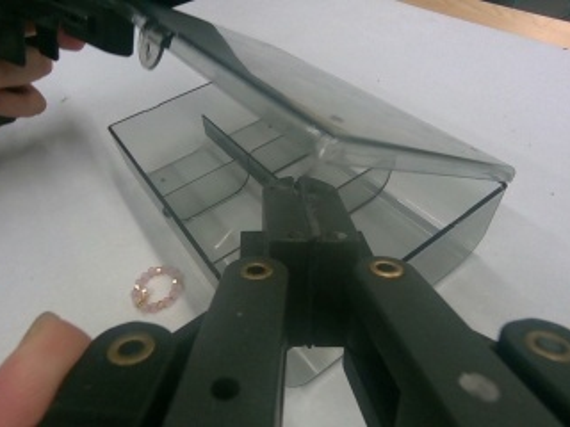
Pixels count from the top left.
The estimated depth of the spot at pixel x=312, y=354 from the camera is 169 mm.
The real-world distance between the spot at pixel x=312, y=354 and the spot at pixel x=483, y=287 is approximately 87 mm.
From the lens, the spot at pixel x=481, y=109 is about 283 mm away.
The range from the camera to the spot at pixel x=223, y=209 is 235 mm.
